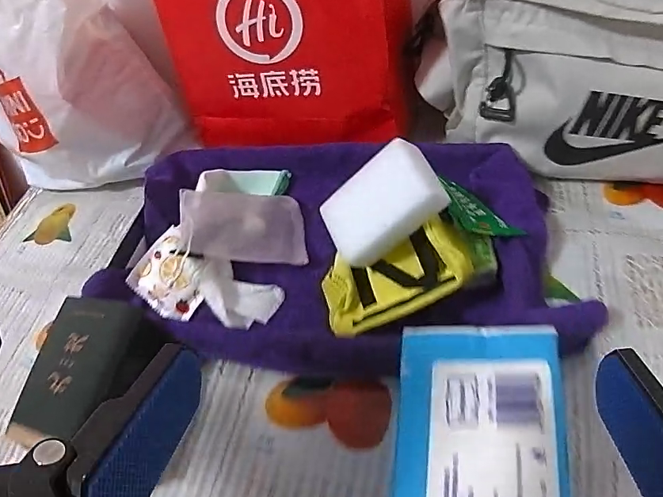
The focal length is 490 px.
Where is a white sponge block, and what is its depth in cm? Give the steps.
Location: (395, 190)
Edges: (333, 240), (429, 165)
Apparent size = √((429 - 333)² + (240 - 165)²) = 122 px
Actual size ≈ 8.5 cm
Depth = focal length × actual size / apparent size = 490 × 8.5 / 122 = 34.1 cm
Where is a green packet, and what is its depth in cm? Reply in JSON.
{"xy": [466, 208], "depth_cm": 35.5}
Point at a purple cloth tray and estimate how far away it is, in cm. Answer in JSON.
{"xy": [299, 344], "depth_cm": 29.9}
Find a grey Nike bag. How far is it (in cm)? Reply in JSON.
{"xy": [597, 82], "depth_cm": 38.0}
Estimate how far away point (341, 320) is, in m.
0.328
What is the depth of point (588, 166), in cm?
42.2
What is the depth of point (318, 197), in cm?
44.6
